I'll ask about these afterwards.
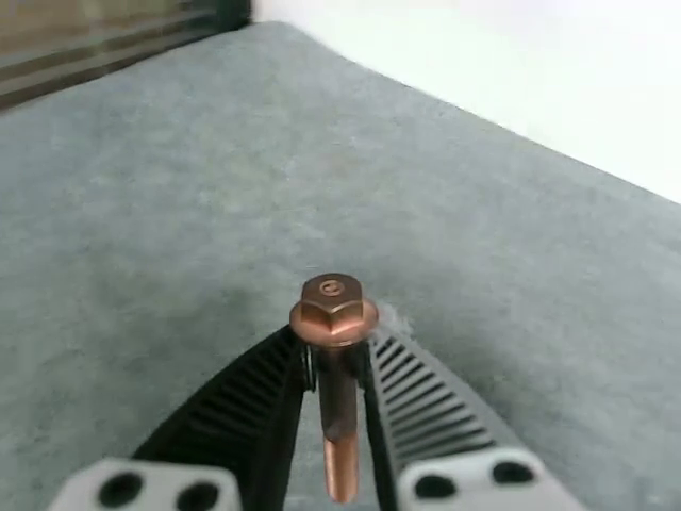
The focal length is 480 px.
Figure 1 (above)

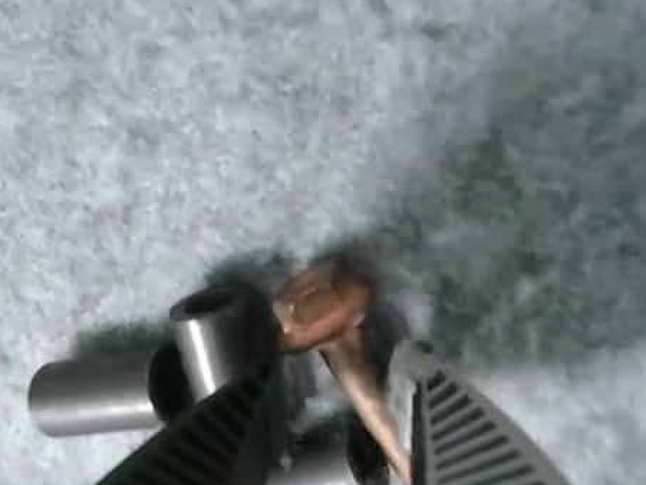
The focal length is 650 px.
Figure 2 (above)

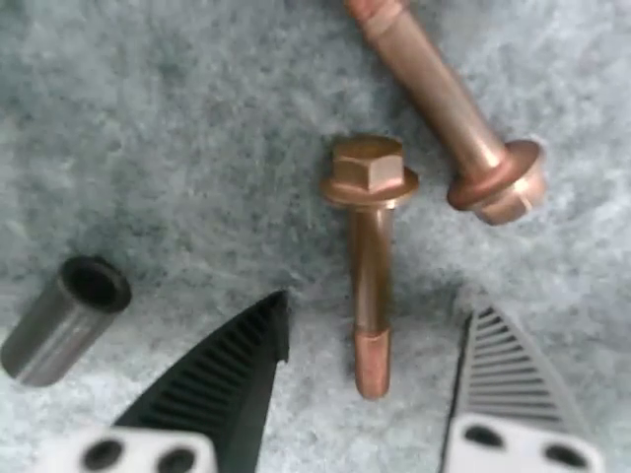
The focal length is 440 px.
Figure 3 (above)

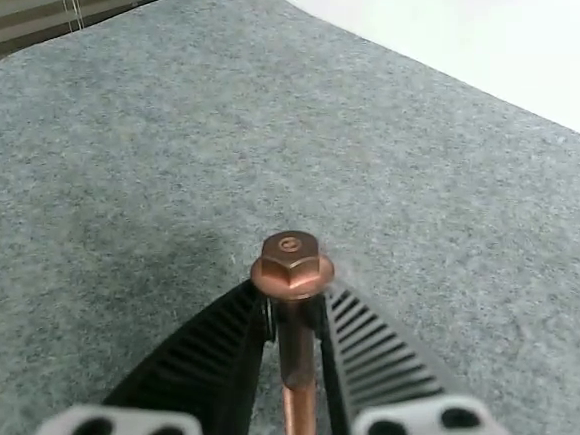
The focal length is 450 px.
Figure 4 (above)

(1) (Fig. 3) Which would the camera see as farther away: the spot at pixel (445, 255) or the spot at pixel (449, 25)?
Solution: the spot at pixel (445, 255)
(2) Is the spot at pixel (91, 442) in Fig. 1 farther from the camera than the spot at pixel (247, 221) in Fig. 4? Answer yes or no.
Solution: no
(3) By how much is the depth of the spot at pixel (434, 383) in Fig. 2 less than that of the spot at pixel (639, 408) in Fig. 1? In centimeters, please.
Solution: 16.7 centimeters
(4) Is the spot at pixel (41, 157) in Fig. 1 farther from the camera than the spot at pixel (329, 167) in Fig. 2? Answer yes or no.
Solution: yes
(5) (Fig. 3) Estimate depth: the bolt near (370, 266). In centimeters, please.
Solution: 10.8 centimeters
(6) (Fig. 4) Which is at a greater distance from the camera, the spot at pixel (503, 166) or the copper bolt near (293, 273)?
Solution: the spot at pixel (503, 166)
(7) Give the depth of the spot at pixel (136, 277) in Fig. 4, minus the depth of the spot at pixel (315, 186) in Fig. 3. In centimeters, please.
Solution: 16.9 centimeters
